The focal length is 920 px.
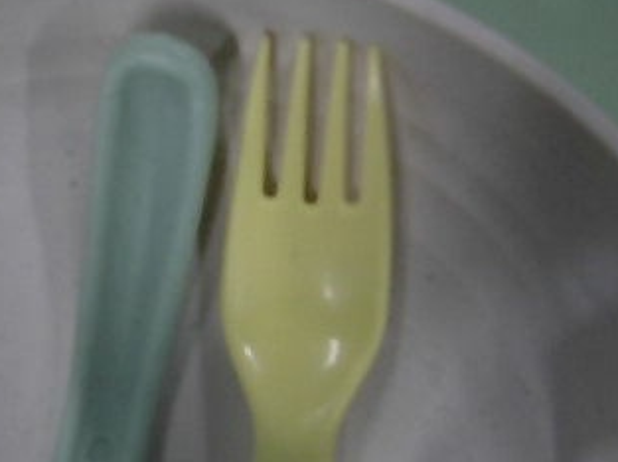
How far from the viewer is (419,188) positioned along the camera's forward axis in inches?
5.38

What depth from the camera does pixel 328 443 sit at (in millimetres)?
140

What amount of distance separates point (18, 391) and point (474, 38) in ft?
0.286

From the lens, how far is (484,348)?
14.8 cm

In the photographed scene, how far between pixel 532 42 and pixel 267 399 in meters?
0.068

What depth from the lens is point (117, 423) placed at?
0.454 ft

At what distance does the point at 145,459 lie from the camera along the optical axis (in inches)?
5.56

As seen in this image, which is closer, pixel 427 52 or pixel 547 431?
pixel 427 52

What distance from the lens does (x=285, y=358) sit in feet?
0.445

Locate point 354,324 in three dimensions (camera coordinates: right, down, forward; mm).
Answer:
(7, 14, 136)

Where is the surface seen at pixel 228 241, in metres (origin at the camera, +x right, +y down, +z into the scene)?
(-0.012, 0.002, 0.131)

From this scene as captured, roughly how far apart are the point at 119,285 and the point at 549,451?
7.5cm

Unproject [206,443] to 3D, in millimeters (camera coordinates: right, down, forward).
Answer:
(-16, 34, 145)

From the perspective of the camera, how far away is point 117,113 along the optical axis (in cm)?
12.6

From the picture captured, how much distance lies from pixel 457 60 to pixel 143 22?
4.3cm

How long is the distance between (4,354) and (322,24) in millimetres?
71

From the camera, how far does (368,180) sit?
13.2 centimetres

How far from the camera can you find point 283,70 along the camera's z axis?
12.7cm

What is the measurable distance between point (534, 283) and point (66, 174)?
0.073 metres
